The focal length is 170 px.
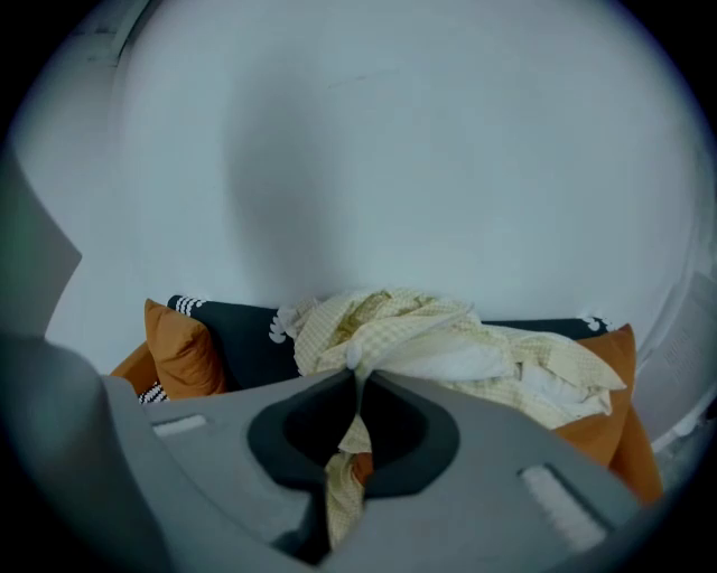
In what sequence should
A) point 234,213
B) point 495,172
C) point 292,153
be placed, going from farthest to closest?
point 234,213 > point 292,153 > point 495,172

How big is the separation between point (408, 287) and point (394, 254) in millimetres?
56

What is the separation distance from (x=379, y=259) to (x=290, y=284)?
0.18 m

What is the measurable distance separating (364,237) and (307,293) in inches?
6.22

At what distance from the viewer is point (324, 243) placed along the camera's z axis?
25.8cm

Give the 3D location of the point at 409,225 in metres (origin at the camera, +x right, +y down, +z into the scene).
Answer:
(0.065, -0.084, 0.214)

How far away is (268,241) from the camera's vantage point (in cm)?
27.9

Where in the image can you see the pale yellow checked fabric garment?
(449, 347)

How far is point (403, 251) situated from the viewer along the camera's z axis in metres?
0.23

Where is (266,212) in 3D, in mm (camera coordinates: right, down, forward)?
(-161, -129, 251)

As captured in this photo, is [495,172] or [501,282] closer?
[495,172]

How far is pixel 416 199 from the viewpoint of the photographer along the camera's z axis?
0.20 metres

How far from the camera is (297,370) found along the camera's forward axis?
0.32 m

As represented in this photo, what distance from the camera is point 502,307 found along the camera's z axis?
9.19 inches

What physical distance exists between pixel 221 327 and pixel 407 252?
20.23 inches

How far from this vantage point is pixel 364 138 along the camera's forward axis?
0.563 ft

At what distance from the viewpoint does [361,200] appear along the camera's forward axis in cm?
21.4

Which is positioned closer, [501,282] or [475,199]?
[475,199]
